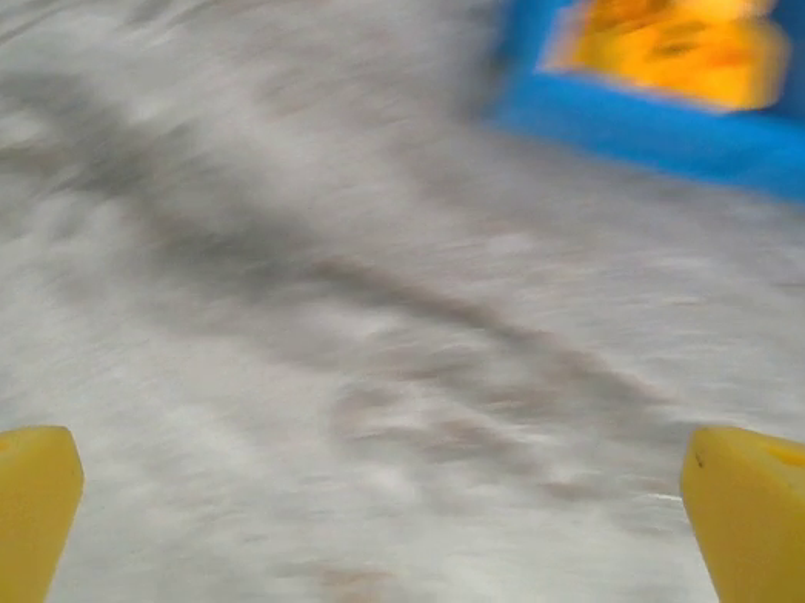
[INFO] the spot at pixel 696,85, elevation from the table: 33 mm.
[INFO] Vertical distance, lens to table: 243 mm.
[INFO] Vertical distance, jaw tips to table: 145 mm.
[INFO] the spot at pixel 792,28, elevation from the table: 45 mm.
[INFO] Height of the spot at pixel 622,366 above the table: 0 mm.
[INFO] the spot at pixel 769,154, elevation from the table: 49 mm.
